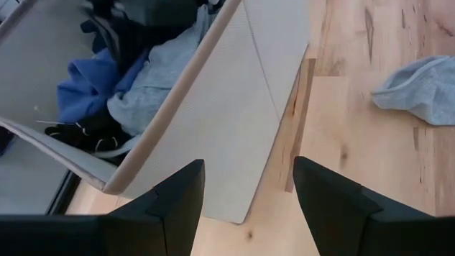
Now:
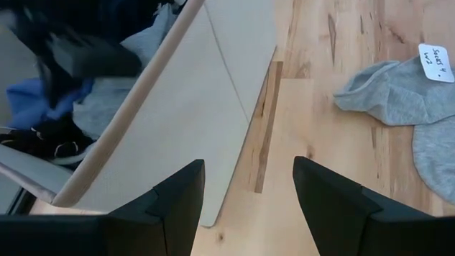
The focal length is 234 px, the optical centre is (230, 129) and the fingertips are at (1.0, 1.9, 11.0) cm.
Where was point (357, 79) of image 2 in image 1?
[398, 76]
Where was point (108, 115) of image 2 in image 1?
[148, 112]
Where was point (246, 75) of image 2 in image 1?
[279, 72]
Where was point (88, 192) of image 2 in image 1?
[133, 182]
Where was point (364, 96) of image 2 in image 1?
[406, 93]
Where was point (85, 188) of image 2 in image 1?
[131, 178]
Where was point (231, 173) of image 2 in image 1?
[261, 171]
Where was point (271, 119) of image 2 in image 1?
[303, 118]
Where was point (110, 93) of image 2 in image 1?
[150, 90]
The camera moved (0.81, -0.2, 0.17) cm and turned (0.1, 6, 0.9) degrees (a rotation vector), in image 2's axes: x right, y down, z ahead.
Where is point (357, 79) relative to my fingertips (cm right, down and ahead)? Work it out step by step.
Match in image 1: (398, 76)
Lens distortion: small
With the camera's turn undone = (398, 76) rotated by (-0.1, -6, -0.9) degrees = (363, 78)
Disparity in x = 363 - 357 = 6 px, too small to triangulate
Depth by eye ≈ 28.4 cm
Right of the camera ≈ 15.6 cm
Down from the camera ≈ -6.2 cm
Offset = (right, down, depth) - fingertips = (15.6, -6.2, 28.4) - (1.0, 1.9, 11.0) = (14.6, -8.1, 17.4) cm
If I closed now, would that point be between the fingertips? no
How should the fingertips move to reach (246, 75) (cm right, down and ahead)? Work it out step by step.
Match in image 1: (279, 72)
Lens distortion: small
With the camera's turn undone = (279, 72) rotated by (-0.1, -6, -0.9) degrees = (253, 73)
Disparity in x = 253 - 246 = 7 px, too small to triangulate
Depth by eye ≈ 26.3 cm
Right of the camera = (x - centre x) · depth / focal length = (246 - 230) · 26.3 / 234 = 1.8 cm
Down from the camera = (y - centre y) · depth / focal length = (75 - 129) · 26.3 / 234 = -6.1 cm
Offset = (right, down, depth) - fingertips = (1.8, -6.1, 26.3) - (1.0, 1.9, 11.0) = (0.8, -8.0, 15.3) cm
If I closed now, would that point be between the fingertips? no
